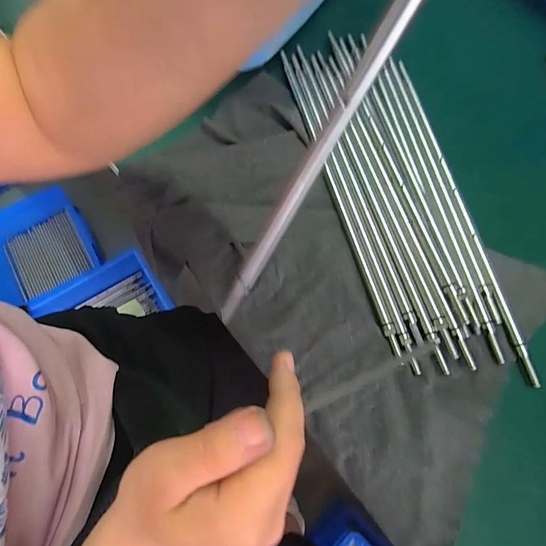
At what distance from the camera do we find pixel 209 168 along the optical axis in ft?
0.939

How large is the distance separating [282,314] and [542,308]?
0.180m

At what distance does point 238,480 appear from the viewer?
0.477 feet

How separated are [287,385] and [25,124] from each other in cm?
18.5

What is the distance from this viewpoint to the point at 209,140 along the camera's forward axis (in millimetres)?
292

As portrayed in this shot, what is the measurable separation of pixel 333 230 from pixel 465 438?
158mm

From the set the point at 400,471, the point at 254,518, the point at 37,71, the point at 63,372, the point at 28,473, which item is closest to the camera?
the point at 254,518

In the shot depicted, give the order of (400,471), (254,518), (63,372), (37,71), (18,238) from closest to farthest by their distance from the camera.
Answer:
(254,518), (37,71), (400,471), (63,372), (18,238)

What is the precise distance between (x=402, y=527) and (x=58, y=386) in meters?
0.281

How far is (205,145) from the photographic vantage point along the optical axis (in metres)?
0.291

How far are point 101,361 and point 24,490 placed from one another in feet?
0.379

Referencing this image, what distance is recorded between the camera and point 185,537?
147 millimetres

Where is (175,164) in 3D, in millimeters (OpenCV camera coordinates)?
(-77, -85, 287)

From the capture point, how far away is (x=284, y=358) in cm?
17.8

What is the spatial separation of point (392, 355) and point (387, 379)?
0.016m

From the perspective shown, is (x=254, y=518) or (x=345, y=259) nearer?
(x=254, y=518)

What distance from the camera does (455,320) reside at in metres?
0.241

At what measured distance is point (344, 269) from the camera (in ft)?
0.856

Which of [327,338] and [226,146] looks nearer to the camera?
[327,338]

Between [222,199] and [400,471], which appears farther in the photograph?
[222,199]

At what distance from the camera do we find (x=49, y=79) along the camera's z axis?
0.568ft

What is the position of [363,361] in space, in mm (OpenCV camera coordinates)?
(59, 58, 238)

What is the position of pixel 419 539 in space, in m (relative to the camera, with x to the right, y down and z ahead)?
(0.082, 0.149, 0.201)
